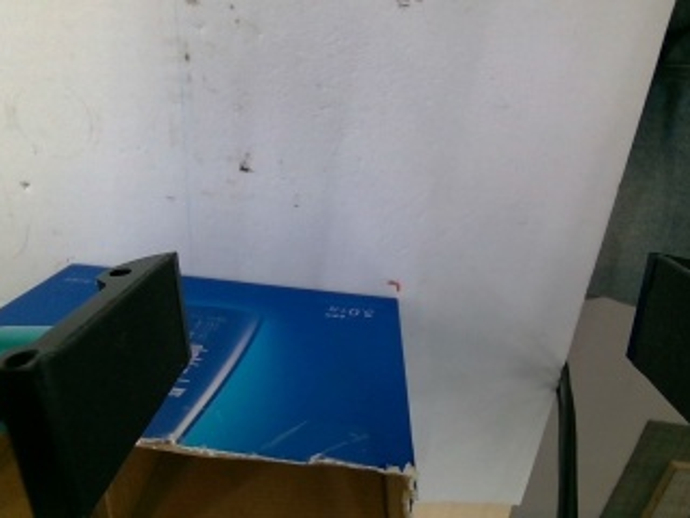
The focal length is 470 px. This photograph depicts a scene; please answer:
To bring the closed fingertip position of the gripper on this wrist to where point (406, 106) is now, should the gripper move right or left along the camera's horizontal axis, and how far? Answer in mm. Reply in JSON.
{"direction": "right", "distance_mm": 25}

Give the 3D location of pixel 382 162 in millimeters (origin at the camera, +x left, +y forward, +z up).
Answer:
(-26, 317, 65)

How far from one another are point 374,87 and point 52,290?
0.817ft

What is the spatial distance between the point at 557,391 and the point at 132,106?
1.268ft

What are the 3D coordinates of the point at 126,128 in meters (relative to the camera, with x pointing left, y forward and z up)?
(0.145, 0.316, 0.086)

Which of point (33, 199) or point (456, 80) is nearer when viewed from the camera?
point (456, 80)

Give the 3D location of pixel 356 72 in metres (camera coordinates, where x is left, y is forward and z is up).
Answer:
(-0.008, 0.295, 0.118)

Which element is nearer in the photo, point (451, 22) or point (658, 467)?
point (451, 22)

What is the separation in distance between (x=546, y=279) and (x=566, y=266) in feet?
0.055

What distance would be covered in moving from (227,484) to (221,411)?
0.109 metres

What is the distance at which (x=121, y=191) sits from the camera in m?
0.333

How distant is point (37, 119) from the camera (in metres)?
0.318

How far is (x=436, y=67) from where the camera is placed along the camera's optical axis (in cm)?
29.2

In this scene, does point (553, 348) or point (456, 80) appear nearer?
point (456, 80)

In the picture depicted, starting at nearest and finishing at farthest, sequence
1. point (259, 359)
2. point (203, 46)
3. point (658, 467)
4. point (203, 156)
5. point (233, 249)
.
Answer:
point (259, 359) → point (203, 46) → point (203, 156) → point (233, 249) → point (658, 467)

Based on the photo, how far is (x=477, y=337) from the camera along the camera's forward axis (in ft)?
1.198

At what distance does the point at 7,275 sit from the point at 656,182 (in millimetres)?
527

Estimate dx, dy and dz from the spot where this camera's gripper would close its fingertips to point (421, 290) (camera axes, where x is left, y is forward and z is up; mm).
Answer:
(-43, 238, -16)

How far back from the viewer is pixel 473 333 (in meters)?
0.364

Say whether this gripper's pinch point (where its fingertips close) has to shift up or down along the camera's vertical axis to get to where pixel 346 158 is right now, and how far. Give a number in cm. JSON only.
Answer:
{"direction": "up", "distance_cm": 7.5}

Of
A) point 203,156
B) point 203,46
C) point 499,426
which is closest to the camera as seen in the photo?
point 203,46

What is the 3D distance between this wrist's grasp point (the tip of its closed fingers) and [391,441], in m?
0.132

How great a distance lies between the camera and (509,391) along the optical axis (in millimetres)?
384

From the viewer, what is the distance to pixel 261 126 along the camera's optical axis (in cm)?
31.1

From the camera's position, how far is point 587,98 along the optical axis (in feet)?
0.964

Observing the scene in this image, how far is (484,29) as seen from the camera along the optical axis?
0.926ft

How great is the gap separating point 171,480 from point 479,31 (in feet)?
1.122
